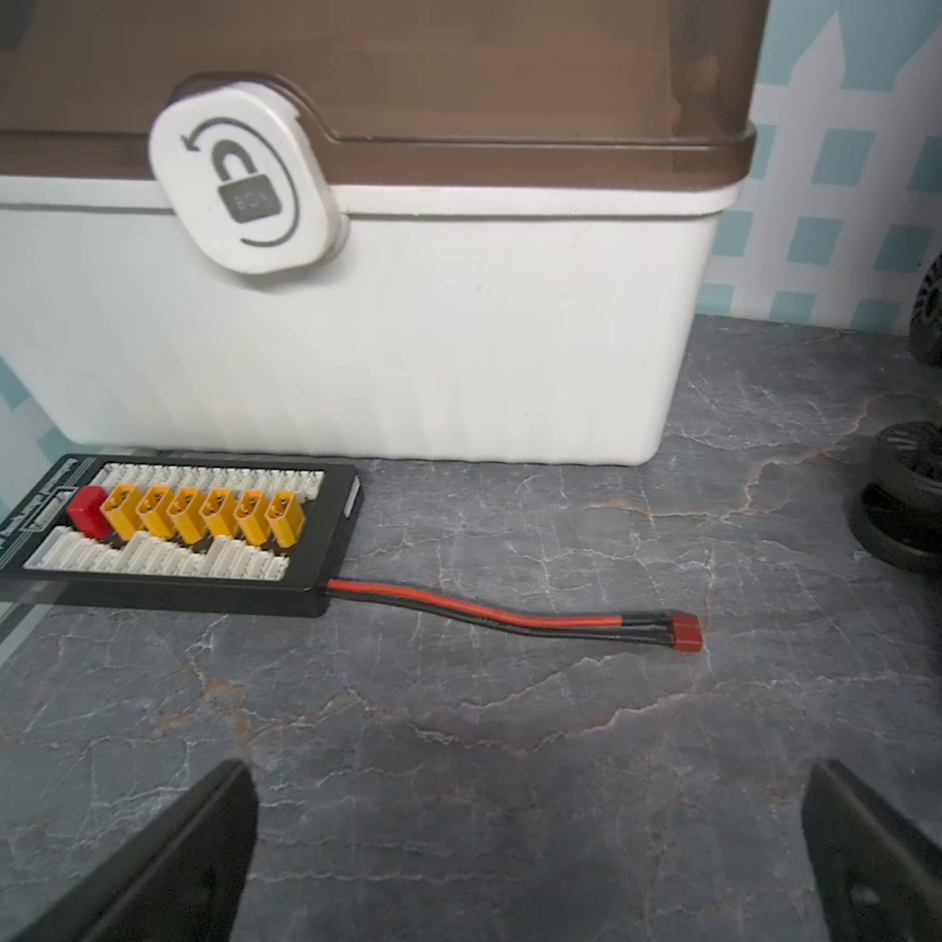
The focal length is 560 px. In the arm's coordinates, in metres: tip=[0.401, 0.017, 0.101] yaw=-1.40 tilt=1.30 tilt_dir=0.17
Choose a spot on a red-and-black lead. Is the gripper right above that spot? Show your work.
Red-and-black lead: pixel (518, 622)
Spot straight below the gripper: (512, 925)
Offset right in the image ~ 0.001 m
Offset up in the image ~ 0.089 m
Image right, in the arm's axes = (cos(yaw), sin(yaw)) = (cos(-1.40), sin(-1.40)) = (0.170, -0.985)
Image up, in the arm's axes = (-sin(yaw), cos(yaw)) = (0.985, 0.170)
Move = offset right * image right + offset up * image up = 0.001 * (0.170, -0.985) + 0.089 * (0.985, 0.170) = (0.088, 0.014) m
New position = tip + move = (0.401, 0.017) + (0.088, 0.014) = (0.489, 0.031) m
Distance to move = sqrt(0.088**2 + 0.014**2) = 0.089 m
Lined up (within 0.02 m)? 0.089 >= 0.02, so no
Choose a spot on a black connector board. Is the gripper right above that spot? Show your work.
Black connector board: pixel (168, 532)
Spot straight below the gripper: (512, 925)
Offset right in the image ~ -0.145 m
Offset up in the image ~ 0.121 m
Image right, in the arm's axes = (cos(yaw), sin(yaw)) = (cos(-1.40), sin(-1.40)) = (0.170, -0.985)
Image up, in the arm's axes = (-sin(yaw), cos(yaw)) = (0.985, 0.170)
Move = offset right * image right + offset up * image up = -0.145 * (0.170, -0.985) + 0.121 * (0.985, 0.170) = (0.095, 0.163) m
New position = tip + move = (0.401, 0.017) + (0.095, 0.163) = (0.496, 0.180) m
Distance to move = sqrt(0.095**2 + 0.163**2) = 0.189 m
Lined up (within 0.02 m)? 0.189 >= 0.02, so no
